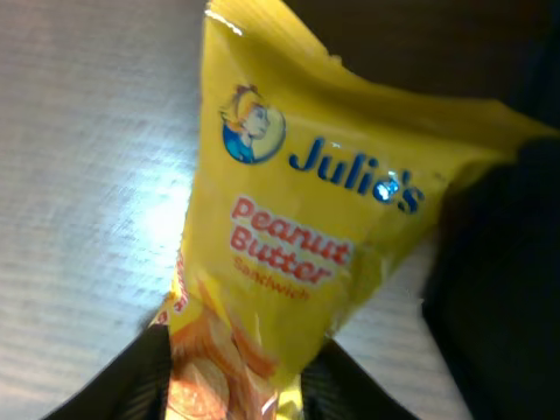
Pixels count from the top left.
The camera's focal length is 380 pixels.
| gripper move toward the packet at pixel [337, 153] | Right 20 millimetres, up 51 millimetres, back 5 millimetres. |
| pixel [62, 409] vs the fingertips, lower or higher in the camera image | Lower. |
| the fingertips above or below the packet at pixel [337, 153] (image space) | Below. |
